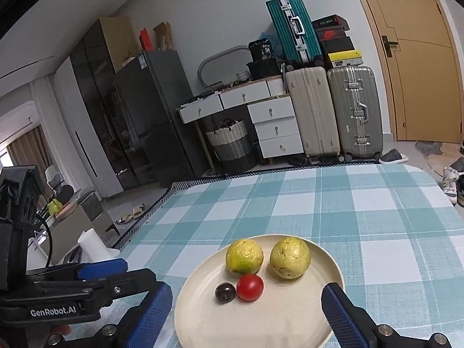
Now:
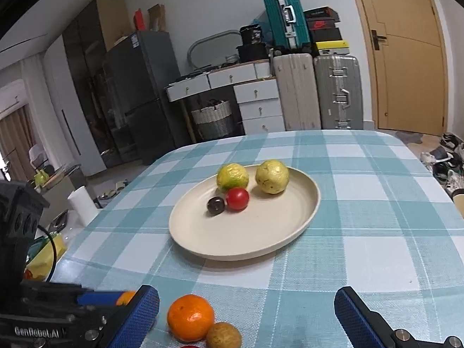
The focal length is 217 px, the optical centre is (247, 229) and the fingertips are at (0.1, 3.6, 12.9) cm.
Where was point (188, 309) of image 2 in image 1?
out of view
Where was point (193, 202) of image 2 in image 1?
[200, 284]
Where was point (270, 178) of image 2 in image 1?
[287, 266]
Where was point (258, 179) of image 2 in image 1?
[273, 263]
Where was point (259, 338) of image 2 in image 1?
out of view
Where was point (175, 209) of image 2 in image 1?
[181, 295]
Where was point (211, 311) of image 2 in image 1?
out of view
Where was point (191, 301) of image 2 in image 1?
out of view
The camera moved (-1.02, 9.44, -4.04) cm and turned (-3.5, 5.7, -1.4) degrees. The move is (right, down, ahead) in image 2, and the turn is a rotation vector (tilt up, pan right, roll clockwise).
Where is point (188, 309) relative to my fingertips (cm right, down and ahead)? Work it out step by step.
In image 1: out of view, so can't triangulate
Depth ≈ 16.0 cm
Right of the camera ≈ -4.7 cm
Down from the camera ≈ 6.3 cm
From the fingertips = (right, down, depth) - fingertips = (-4.7, 6.3, 16.0) - (0.1, 3.6, 12.9) = (-4.8, 2.7, 3.1) cm
Between the fingers? no
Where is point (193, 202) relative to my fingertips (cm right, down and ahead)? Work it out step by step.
In image 1: (200, 284)
Lens distortion: small
Corrected for the turn = (200, 284) rotated by (3.5, -5.7, 1.4) degrees = (176, 270)
Disparity in y = 270 - 202 = 68 px
Pixels from centre = 270 - 229 = 41 px
Depth = (focal length · move down - pixels from centre · move ahead) / disparity = (217 · 9.44 - 41 · (-4.04)) / 68 = (2048.48 - (-165.64)) / 68 = 2214.12 / 68 = 32.6 cm
Right of the camera ≈ -8.3 cm
Down from the camera ≈ -4.3 cm
From the fingertips = (right, down, depth) - fingertips = (-8.3, -4.3, 32.6) - (0.1, 3.6, 12.9) = (-8.4, -7.9, 19.7) cm
Between the fingers? no
